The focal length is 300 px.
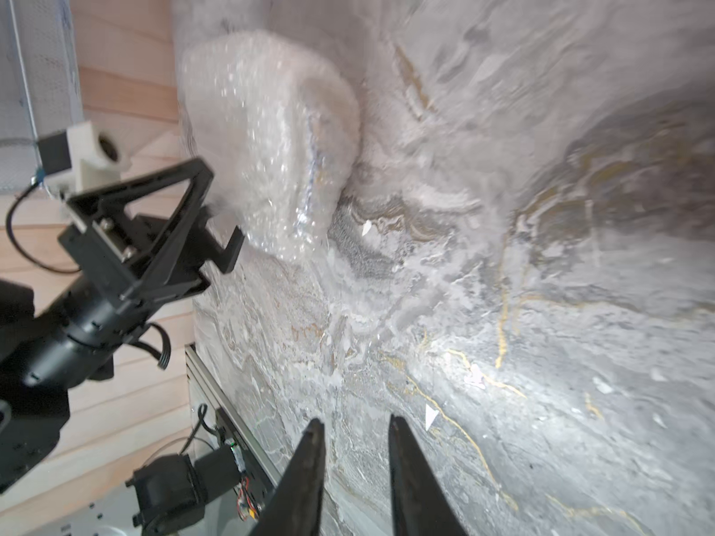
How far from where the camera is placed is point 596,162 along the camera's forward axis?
124mm

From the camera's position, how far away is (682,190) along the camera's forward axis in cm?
10.7

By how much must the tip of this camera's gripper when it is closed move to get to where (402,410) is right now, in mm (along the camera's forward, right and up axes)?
(132, 32, -51)

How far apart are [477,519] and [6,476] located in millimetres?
327

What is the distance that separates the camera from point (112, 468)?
664mm

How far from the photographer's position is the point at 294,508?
0.205 ft

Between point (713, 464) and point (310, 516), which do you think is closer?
point (310, 516)

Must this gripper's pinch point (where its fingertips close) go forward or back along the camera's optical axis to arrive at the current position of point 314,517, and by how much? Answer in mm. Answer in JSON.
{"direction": "back", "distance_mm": 20}

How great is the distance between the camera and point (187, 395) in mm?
733

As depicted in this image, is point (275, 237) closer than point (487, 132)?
No

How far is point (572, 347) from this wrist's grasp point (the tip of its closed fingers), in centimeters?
11.0

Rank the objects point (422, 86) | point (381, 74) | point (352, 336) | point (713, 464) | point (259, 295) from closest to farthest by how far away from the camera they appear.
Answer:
point (713, 464) → point (422, 86) → point (381, 74) → point (352, 336) → point (259, 295)

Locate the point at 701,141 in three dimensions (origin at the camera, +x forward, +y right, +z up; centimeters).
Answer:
(10.2, 12.1, 4.1)

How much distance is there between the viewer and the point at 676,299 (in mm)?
113

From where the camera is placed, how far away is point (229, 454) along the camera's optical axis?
1.528ft

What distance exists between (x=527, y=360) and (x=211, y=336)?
0.549 m

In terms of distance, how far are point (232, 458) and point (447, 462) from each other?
0.392 m

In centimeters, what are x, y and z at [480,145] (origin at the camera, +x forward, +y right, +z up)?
(15.9, 6.6, 6.1)

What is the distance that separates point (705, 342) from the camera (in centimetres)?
10.9

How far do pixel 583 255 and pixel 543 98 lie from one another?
69 mm

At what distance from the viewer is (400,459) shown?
0.076 meters

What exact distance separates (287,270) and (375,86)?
0.194 metres

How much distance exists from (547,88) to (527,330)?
108 mm

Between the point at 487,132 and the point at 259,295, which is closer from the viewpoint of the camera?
the point at 487,132

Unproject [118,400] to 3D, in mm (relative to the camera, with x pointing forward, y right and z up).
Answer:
(634, -497, -258)

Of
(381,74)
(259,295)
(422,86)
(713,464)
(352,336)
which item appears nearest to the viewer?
(713,464)

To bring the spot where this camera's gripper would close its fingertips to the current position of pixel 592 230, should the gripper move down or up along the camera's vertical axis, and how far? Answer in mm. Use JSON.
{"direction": "up", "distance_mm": 65}
